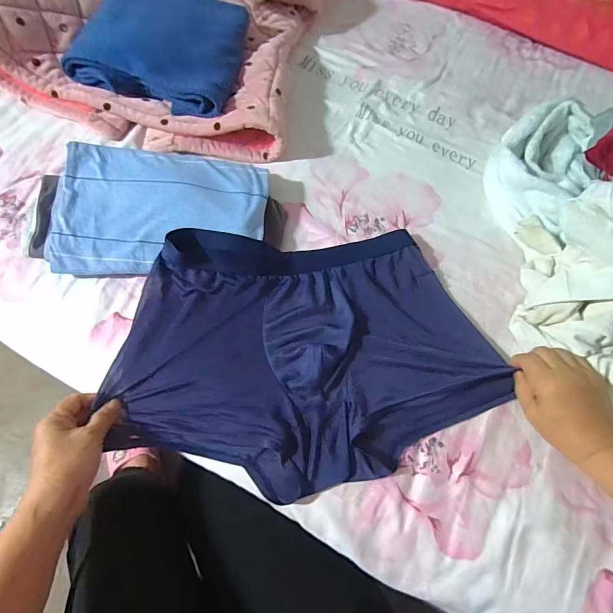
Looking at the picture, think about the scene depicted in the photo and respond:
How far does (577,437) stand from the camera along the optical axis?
37.7cm

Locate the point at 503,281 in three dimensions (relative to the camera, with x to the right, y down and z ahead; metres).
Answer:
(0.263, -0.034, 0.527)

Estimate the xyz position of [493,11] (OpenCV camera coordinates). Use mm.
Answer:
(352, -558, 746)

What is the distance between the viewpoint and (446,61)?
725mm

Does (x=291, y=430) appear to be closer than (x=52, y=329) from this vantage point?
Yes

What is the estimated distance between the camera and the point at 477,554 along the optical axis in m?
0.38

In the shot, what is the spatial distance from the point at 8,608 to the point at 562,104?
2.647ft

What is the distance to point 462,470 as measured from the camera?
0.41 meters

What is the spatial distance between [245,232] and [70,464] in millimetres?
293

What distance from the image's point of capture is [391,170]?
23.52 inches

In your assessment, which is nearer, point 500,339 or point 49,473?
point 49,473

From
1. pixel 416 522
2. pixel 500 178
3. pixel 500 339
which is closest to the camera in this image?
pixel 416 522

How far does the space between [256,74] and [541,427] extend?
1.905 feet

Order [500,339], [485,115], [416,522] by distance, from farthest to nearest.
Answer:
1. [485,115]
2. [500,339]
3. [416,522]

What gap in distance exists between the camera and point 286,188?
0.55m

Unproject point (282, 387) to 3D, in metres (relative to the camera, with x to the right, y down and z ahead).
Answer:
(-0.025, 0.086, 0.420)

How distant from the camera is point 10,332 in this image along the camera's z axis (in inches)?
18.53

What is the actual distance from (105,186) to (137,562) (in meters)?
0.41

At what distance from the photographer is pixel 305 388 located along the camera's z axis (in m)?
0.42

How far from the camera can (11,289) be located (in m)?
0.47

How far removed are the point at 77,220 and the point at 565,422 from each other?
0.56 metres

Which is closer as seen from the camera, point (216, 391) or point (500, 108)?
point (216, 391)

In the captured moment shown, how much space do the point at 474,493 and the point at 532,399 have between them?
113 millimetres
